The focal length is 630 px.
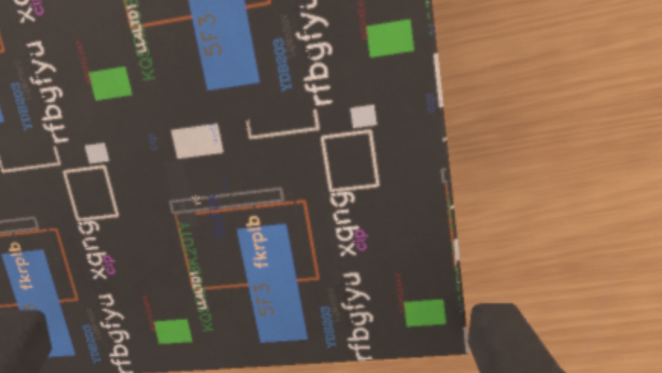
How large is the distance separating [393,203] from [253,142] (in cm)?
3.2

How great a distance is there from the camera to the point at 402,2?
0.393 feet

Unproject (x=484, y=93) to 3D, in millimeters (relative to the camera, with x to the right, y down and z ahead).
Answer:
(53, -32, 220)

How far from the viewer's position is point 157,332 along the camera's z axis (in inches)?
5.83

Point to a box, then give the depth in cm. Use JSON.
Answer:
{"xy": [154, 134], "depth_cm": 13.3}

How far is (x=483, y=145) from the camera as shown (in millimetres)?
225

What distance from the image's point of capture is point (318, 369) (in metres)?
0.260

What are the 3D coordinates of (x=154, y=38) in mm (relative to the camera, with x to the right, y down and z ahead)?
(-36, -30, 127)

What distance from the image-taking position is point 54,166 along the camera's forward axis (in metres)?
0.139

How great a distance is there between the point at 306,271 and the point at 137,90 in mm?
53

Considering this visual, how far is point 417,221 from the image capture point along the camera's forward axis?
13.2 centimetres

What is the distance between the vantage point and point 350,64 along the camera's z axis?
12.4cm

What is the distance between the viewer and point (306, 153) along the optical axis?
13.1 centimetres

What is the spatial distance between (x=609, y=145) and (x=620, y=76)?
23mm
